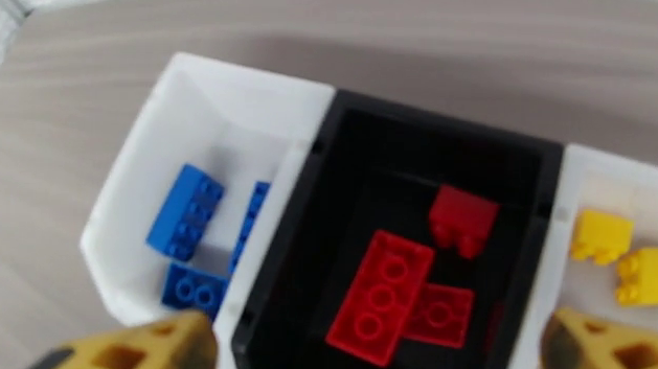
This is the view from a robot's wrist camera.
<question>Sorting the image centre and the yellow brick at <655, 274> by x ascending, which comes first, the centre or the object?
A. the centre
B. the object</question>
<answer>A</answer>
<question>The gripper is over the yellow brick at <655, 274> and must go to the red plastic brick at <380, 301>. Which way across the image should it move, left or right?
A. right
B. left</question>
<answer>B</answer>
